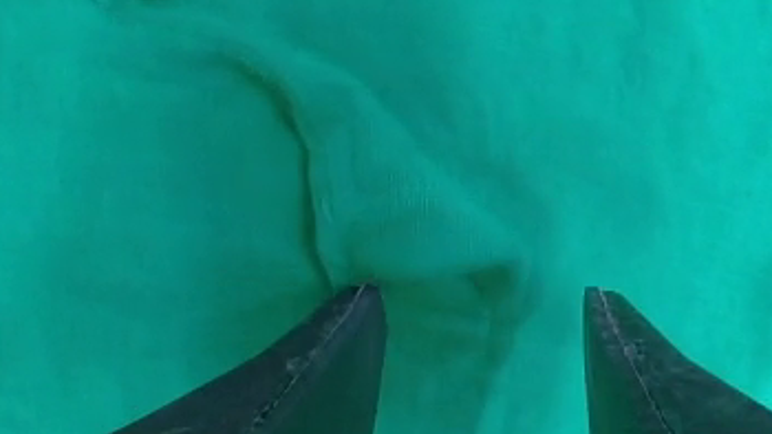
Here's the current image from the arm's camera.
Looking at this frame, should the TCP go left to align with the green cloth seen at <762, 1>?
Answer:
No.
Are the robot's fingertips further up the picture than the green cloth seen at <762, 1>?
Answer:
No.
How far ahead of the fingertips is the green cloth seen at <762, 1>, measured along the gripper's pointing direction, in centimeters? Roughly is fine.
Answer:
I'd say 5 centimeters.
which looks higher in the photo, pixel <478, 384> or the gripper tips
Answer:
The gripper tips are higher in the photo.
